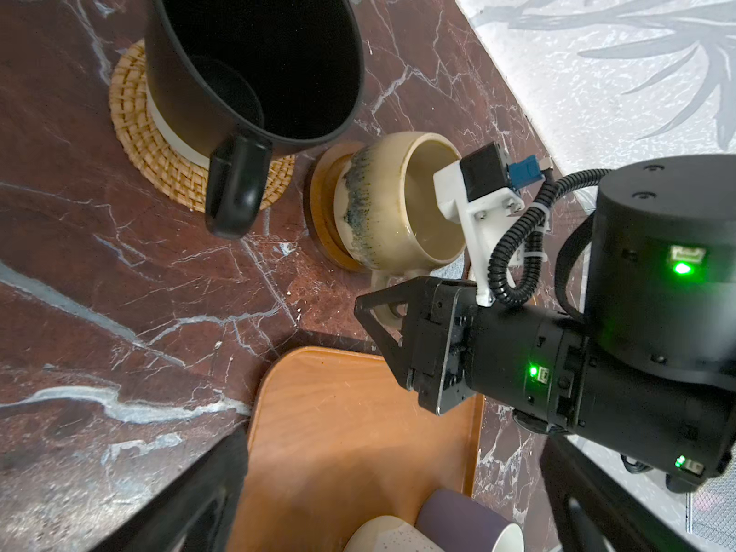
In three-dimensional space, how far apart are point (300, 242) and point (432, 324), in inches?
5.3 in
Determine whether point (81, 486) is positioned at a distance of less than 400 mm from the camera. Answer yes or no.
yes
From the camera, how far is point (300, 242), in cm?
25.5 cm
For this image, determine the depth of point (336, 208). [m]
0.234 m
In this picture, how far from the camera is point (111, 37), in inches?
7.2 in
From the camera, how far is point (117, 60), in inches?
7.3 in
